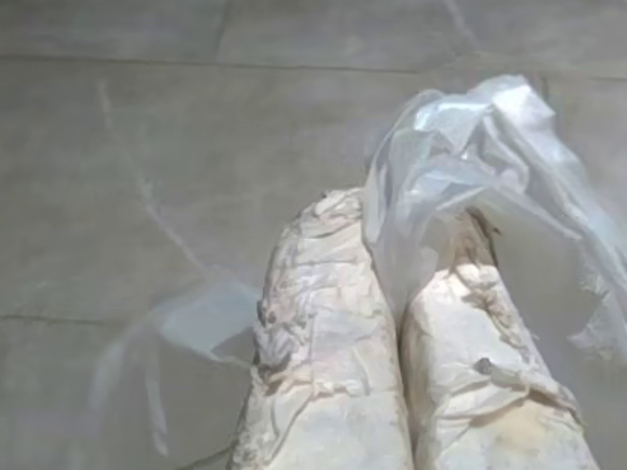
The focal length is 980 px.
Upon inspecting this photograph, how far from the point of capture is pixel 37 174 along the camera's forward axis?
1088 millimetres

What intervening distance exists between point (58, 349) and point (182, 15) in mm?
539

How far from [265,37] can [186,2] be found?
13.4cm

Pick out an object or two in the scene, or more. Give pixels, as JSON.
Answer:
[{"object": "trash bag", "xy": [541, 183]}]

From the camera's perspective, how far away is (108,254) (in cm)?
100.6

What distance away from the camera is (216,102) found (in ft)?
3.830

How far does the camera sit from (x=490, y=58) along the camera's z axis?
47.70 inches

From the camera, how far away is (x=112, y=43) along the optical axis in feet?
4.108

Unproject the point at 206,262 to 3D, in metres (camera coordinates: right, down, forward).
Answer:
(-0.111, 0.029, 0.994)

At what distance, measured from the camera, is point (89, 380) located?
89.9cm

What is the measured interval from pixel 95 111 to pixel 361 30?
351mm

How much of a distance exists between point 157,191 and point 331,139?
20.5 centimetres

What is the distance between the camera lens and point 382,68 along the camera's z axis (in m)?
1.201

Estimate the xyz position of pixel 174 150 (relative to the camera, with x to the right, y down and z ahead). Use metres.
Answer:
(-0.159, -0.094, 1.110)

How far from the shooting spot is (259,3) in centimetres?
130.2
